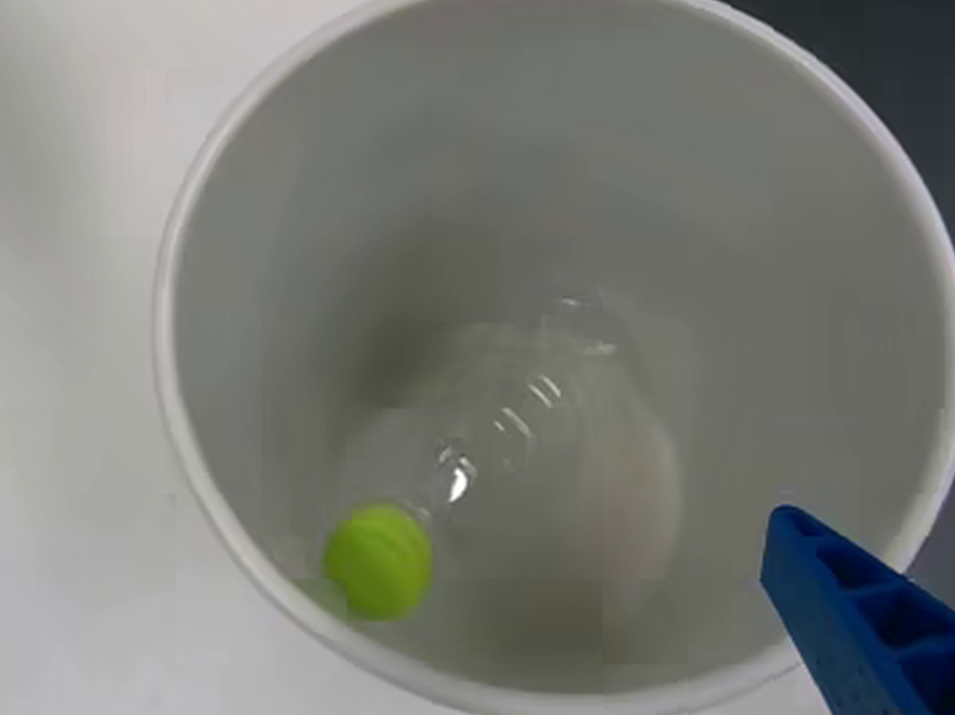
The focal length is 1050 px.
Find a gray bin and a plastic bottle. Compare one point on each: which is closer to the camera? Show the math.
Gray bin: at (260, 188), depth ≈ 31.7 cm
Plastic bottle: at (494, 457), depth ≈ 48.3 cm
Depths: 31.7 < 48.3
Answer: gray bin
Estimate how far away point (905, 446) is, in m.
0.26
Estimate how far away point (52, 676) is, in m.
0.45
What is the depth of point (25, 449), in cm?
49.7
